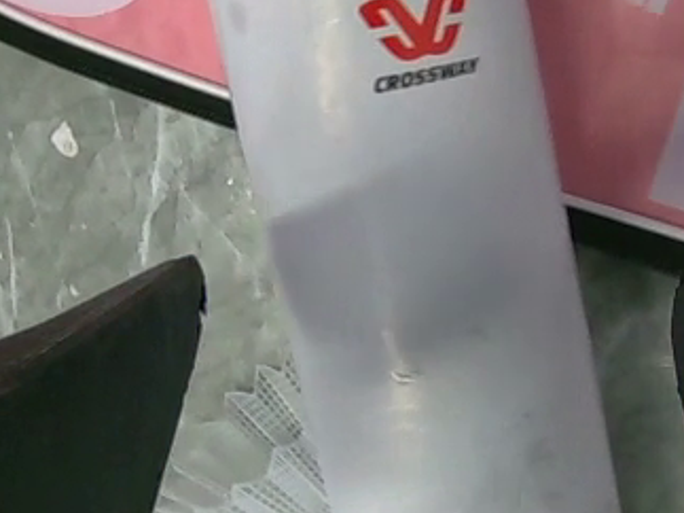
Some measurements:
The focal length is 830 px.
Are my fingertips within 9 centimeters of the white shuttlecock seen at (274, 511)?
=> No.
